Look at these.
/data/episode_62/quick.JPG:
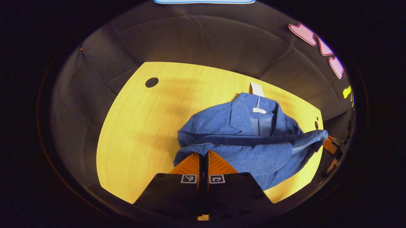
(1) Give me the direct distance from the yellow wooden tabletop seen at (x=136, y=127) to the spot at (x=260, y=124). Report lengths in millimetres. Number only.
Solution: 414
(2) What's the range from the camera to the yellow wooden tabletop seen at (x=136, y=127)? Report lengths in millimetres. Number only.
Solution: 299
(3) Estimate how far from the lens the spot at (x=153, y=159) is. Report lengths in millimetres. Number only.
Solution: 261
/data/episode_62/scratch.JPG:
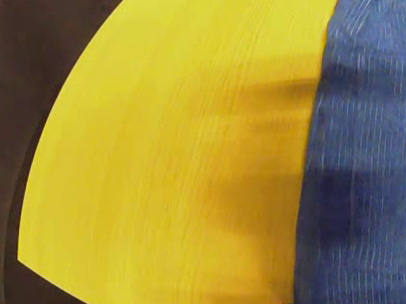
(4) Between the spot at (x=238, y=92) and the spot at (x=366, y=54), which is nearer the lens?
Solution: spot at (x=366, y=54)
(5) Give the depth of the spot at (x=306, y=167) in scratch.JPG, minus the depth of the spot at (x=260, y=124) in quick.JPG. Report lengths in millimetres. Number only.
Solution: -116
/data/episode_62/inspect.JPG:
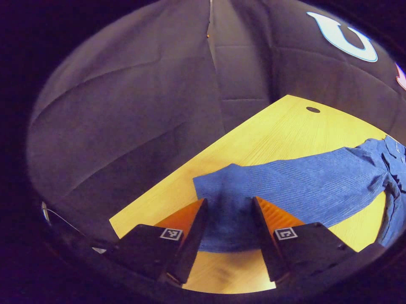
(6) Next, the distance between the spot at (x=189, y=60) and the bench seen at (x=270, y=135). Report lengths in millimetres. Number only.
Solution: 513
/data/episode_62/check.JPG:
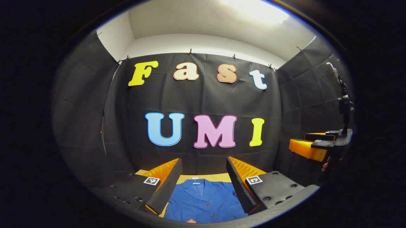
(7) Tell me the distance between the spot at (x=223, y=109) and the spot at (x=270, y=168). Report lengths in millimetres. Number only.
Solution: 905
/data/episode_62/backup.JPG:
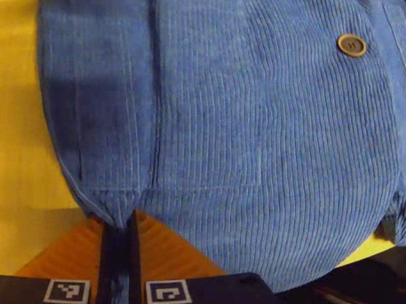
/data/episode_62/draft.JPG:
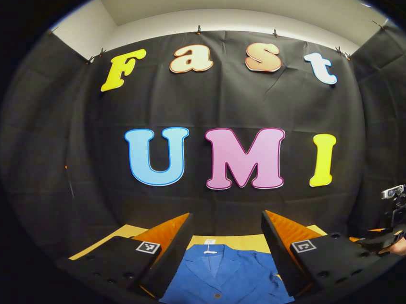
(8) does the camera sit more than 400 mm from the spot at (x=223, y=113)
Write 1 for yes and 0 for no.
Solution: 1
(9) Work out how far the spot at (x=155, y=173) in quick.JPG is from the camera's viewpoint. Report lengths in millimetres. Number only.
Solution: 244
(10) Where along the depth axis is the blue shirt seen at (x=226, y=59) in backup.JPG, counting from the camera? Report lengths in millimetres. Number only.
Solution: 157
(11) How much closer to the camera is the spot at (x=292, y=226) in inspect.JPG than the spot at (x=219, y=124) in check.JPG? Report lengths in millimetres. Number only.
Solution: 736
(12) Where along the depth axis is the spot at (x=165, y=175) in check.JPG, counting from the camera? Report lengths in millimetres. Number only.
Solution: 89
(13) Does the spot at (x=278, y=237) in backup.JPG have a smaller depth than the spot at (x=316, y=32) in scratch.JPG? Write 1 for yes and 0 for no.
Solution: 1
